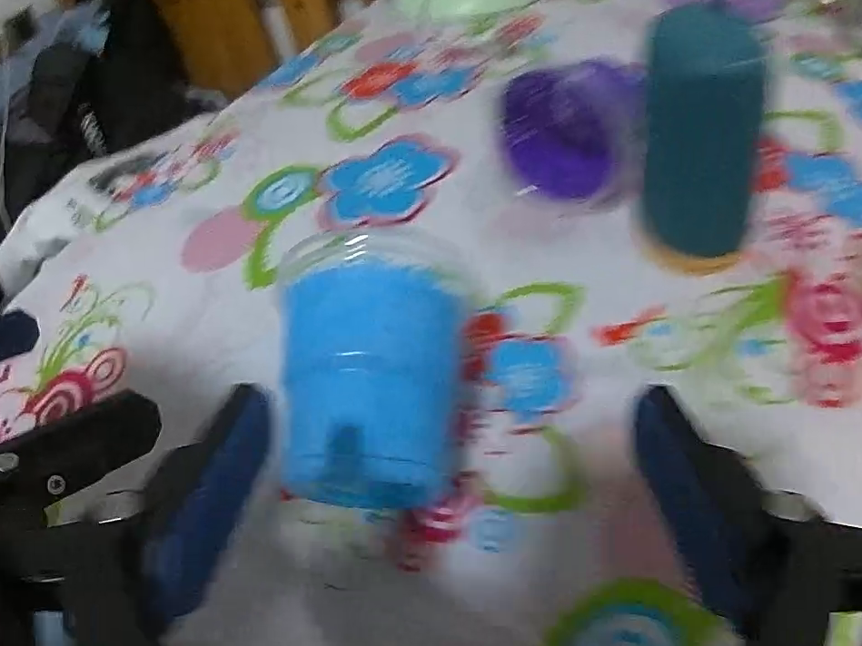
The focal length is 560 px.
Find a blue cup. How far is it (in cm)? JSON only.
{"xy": [376, 306], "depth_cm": 17.5}
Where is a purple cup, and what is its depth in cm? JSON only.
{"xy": [569, 122], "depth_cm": 32.4}
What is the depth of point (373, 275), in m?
0.181
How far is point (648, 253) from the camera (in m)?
0.258
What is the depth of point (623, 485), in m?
0.177
